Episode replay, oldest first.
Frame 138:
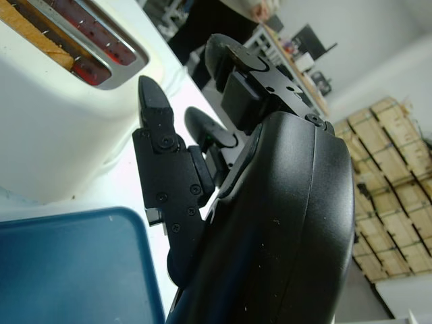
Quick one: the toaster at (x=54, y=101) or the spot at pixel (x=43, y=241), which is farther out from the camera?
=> the spot at pixel (x=43, y=241)
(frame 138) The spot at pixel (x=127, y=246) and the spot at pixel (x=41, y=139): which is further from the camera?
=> the spot at pixel (x=127, y=246)
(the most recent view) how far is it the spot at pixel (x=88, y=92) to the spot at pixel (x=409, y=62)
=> about 348.0 cm
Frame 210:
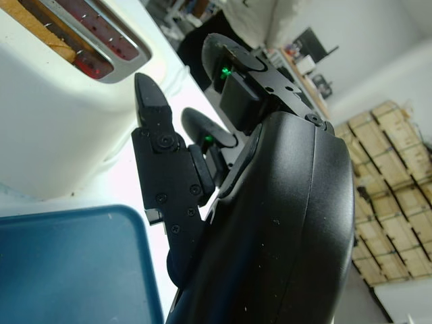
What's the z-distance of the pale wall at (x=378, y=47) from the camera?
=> about 247.6 cm
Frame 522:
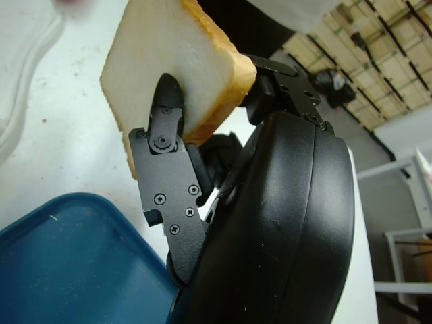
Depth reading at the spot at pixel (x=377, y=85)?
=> about 227.2 cm
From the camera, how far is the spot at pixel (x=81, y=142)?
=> about 20.8 cm
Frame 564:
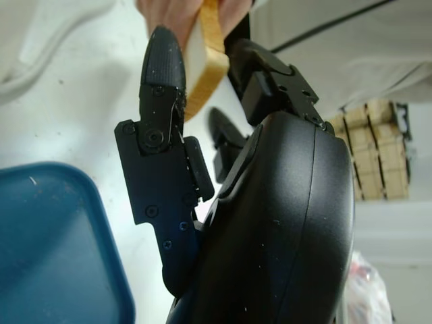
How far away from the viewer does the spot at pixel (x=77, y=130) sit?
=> about 19.3 cm
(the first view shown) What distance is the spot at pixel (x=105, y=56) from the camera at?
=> about 15.1 cm
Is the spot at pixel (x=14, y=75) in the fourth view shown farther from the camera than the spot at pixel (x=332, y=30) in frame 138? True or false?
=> false
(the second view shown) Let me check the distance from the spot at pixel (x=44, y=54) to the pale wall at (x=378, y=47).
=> about 349.5 cm
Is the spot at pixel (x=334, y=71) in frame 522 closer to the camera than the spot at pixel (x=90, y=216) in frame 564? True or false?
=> false
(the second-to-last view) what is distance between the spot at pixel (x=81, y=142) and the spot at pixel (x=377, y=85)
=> about 301.5 cm
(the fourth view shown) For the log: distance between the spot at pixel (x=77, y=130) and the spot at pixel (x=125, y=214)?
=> about 9.5 cm
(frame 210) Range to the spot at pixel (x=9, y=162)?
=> about 16.0 cm
